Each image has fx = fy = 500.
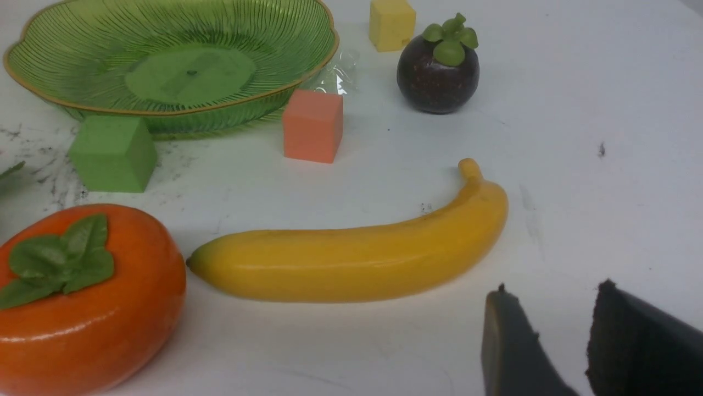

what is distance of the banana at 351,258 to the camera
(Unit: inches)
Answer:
10.0
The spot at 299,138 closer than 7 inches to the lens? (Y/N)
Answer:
N
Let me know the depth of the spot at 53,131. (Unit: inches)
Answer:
14.7
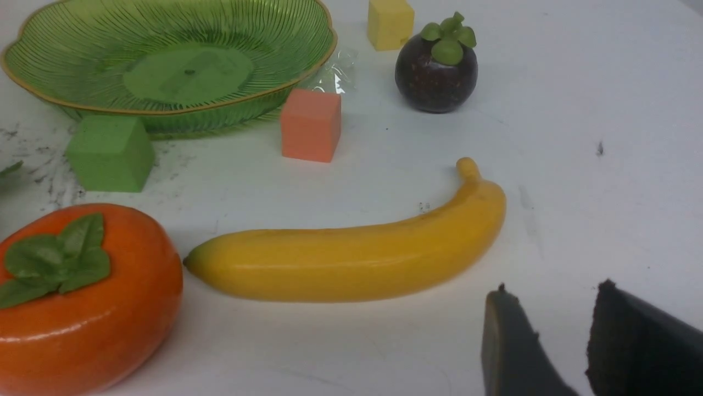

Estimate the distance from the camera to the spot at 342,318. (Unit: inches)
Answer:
10.4
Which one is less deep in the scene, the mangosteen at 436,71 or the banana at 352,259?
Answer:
banana
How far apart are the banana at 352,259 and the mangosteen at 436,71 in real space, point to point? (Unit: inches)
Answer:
7.3
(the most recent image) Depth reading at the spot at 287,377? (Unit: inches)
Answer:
9.4
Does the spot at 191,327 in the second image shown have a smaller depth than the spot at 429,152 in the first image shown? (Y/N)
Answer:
Y
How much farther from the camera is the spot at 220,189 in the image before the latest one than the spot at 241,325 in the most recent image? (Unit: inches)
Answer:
3.0
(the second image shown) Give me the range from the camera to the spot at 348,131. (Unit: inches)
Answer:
15.2
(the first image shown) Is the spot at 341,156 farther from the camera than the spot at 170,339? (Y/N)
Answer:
Y
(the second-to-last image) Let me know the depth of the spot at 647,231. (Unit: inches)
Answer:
12.5
